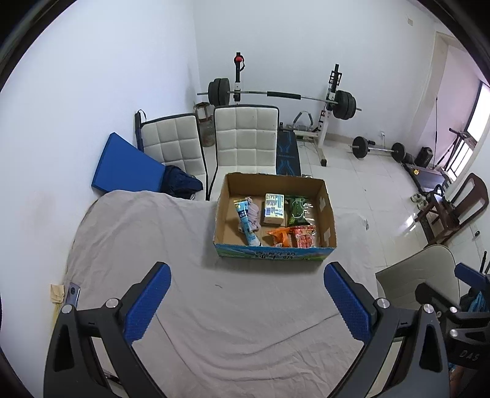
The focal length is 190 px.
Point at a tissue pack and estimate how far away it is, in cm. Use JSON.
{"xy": [273, 209], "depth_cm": 57.7}
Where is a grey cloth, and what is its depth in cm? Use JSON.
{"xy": [183, 275], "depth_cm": 48.4}
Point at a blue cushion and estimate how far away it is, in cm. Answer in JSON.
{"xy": [125, 165], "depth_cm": 76.9}
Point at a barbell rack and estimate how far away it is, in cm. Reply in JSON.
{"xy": [282, 95], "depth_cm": 150.9}
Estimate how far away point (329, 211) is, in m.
0.512
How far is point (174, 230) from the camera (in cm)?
57.0
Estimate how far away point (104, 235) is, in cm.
53.5
